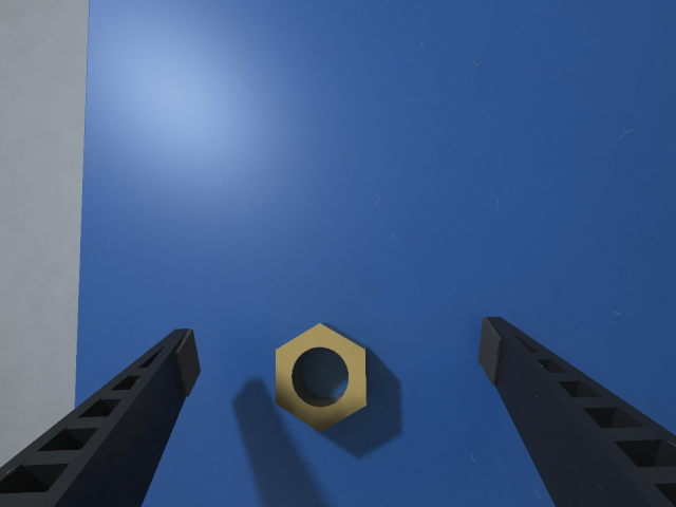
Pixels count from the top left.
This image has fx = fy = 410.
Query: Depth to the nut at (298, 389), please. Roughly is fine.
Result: ~15 centimeters
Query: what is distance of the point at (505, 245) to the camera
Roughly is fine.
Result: ~16 centimeters
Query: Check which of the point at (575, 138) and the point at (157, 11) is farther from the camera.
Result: The point at (157, 11)
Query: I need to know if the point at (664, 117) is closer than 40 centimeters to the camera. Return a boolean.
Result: True
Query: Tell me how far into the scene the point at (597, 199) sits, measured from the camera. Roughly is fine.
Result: ~15 centimeters
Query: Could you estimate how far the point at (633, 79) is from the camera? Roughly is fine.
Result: ~16 centimeters
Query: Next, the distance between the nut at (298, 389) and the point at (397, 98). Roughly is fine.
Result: ~12 centimeters
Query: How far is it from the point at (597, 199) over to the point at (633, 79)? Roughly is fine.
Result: ~5 centimeters
